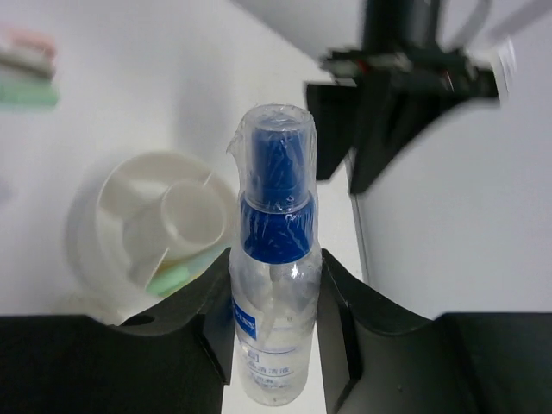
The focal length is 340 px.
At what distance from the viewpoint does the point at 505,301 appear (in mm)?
512

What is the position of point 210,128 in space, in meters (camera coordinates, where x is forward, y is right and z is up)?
(0.504, -0.107, 0.122)

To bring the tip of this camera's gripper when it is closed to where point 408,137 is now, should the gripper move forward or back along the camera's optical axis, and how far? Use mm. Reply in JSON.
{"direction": "forward", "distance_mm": 92}

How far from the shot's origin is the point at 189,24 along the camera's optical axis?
55.6 centimetres

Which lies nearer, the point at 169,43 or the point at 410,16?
the point at 410,16

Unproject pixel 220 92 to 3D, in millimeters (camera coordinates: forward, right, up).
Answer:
(549, -100, 192)

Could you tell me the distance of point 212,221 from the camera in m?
0.309

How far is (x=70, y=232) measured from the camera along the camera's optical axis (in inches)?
12.92

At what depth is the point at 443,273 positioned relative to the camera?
1.946 ft

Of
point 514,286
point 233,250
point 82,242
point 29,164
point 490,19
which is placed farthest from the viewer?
point 490,19

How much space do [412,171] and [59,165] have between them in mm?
604

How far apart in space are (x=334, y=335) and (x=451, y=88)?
0.680 ft

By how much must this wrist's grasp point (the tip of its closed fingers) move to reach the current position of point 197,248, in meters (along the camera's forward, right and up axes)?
(0.140, -0.069, -0.011)

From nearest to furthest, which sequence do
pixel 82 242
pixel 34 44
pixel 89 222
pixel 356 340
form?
pixel 356 340 < pixel 89 222 < pixel 82 242 < pixel 34 44

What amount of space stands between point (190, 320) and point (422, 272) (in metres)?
0.620

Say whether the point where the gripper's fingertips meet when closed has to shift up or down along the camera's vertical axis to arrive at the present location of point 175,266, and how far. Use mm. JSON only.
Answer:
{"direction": "down", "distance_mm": 27}

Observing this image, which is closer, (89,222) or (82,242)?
(89,222)

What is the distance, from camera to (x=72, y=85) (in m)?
0.384

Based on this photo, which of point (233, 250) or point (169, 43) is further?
point (169, 43)

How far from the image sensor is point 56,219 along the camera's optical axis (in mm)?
324

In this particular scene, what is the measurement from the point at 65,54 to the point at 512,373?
0.495 meters

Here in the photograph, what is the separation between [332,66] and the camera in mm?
245

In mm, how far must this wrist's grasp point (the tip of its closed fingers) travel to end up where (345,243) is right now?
495

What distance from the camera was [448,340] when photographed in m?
0.039

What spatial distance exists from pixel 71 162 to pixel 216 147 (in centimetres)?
19.8

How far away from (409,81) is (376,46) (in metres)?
0.044

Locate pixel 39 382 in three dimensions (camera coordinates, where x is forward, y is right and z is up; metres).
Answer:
(0.030, -0.022, -0.015)
